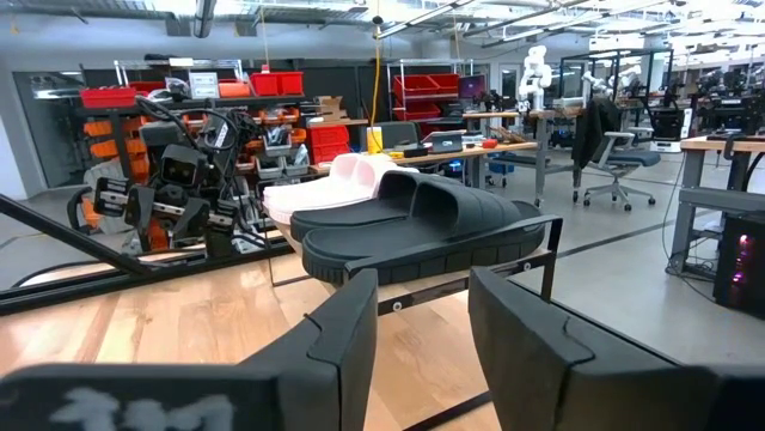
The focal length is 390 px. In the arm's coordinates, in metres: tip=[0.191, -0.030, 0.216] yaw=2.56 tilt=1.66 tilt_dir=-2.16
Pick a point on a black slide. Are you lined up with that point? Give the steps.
Black slide: at (466, 228)
Where the gripper would land if it went straight down: below the image
Gap right in the image ≈ 0.047 m
Gap up in the image ≈ 0.172 m
Image right, in the arm's axes = (cos(yaw), sin(yaw)) = (cos(2.56), sin(2.56)) = (-0.836, 0.549)
Image up, in the arm's axes = (-sin(yaw), cos(yaw)) = (-0.549, -0.836)
Move = gap right × image right + gap up × image up = 0.047 × (-0.836, 0.549) + 0.172 × (-0.549, -0.836) = (-0.134, -0.118) m
New position = tip + move = (0.191, -0.030) + (-0.134, -0.118) = (0.057, -0.148) m
Distance to move = √((-0.134)² + (-0.118)²) = 0.179 m
Lined up (within 0.02 m)? 0.179 ≥ 0.02, so no
